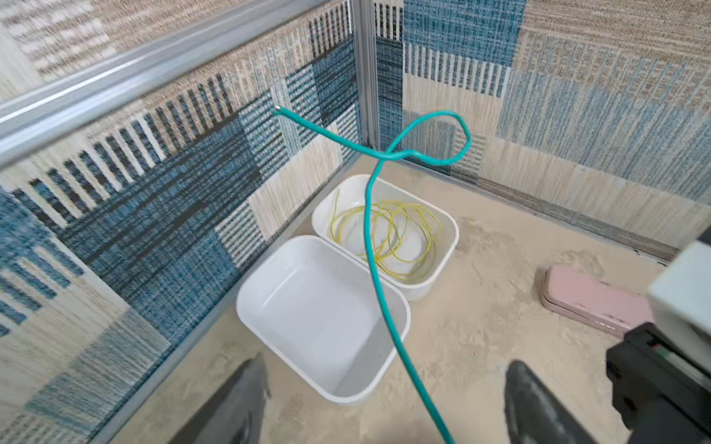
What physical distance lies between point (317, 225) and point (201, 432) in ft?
1.789

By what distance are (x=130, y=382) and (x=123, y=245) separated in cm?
21.1

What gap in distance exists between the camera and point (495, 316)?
54.3cm

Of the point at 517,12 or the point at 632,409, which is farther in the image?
the point at 517,12

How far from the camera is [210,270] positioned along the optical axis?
59.5 centimetres

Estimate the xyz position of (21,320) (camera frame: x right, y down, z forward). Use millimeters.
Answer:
(-350, 95, 402)

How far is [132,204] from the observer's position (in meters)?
0.448

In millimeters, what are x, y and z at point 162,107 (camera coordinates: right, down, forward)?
(-233, -132, 424)

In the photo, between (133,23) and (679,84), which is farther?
(679,84)

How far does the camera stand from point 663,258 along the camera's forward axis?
59.3 cm

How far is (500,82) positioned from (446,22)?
14.1 cm

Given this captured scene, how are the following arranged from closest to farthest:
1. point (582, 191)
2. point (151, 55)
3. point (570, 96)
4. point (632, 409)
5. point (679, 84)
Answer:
point (632, 409) < point (151, 55) < point (679, 84) < point (570, 96) < point (582, 191)

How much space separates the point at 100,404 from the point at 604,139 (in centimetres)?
85.1

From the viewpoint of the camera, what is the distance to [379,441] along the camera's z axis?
46.3 centimetres

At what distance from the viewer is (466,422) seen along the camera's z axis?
0.463m

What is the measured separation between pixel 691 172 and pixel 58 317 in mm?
895

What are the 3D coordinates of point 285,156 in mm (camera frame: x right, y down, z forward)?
(-130, -117, 643)

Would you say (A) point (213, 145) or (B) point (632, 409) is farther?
(A) point (213, 145)

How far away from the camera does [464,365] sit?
0.504 meters

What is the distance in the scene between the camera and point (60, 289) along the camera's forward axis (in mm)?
420

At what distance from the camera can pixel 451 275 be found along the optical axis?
23.40 inches

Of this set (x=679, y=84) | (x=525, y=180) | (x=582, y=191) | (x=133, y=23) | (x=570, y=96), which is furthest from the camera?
(x=525, y=180)

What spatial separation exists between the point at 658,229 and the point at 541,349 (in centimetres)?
33.7
